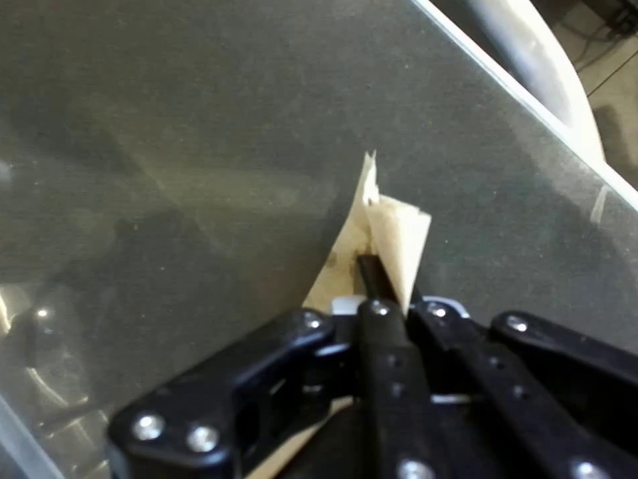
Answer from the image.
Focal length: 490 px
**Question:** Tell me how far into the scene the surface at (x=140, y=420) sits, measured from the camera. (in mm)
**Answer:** 84 millimeters.

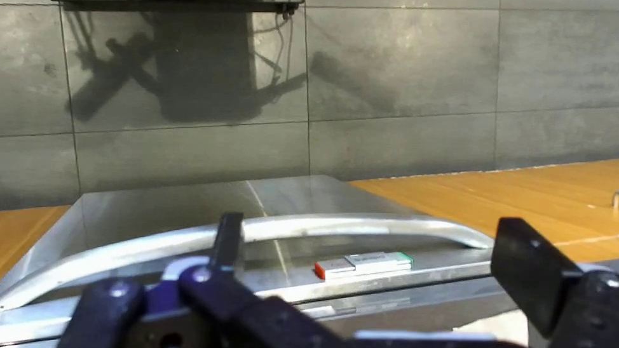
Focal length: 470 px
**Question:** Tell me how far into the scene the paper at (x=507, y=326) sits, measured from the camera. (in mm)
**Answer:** 482 millimeters.

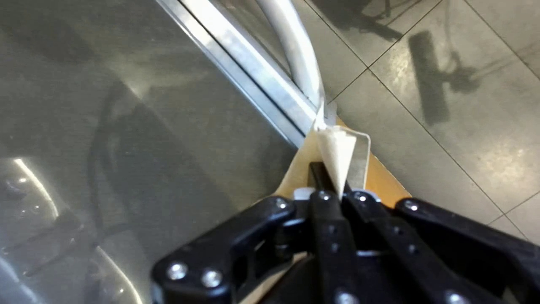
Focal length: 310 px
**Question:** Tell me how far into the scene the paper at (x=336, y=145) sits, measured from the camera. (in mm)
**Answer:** 146 millimeters.

